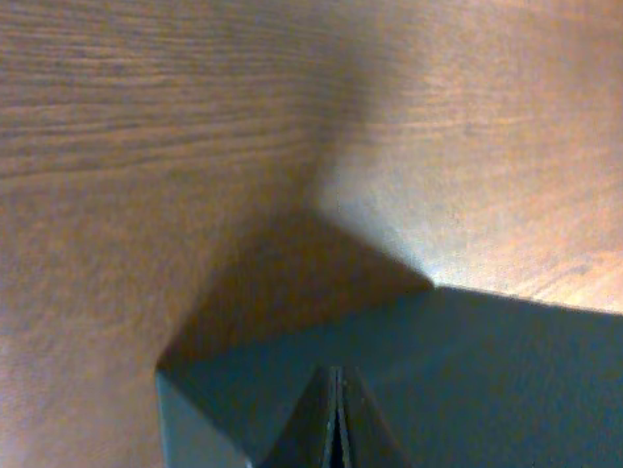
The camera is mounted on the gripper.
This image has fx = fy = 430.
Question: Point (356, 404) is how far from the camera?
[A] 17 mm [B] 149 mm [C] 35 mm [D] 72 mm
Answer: [D]

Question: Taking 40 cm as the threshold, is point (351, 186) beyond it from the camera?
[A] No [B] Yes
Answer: [A]

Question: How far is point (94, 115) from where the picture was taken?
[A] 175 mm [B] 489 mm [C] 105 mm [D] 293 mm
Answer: [A]

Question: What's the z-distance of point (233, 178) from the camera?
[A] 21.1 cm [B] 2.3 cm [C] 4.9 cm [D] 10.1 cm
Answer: [A]

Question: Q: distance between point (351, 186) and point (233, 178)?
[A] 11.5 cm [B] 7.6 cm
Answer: [B]

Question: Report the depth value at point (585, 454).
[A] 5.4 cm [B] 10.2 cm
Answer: [B]

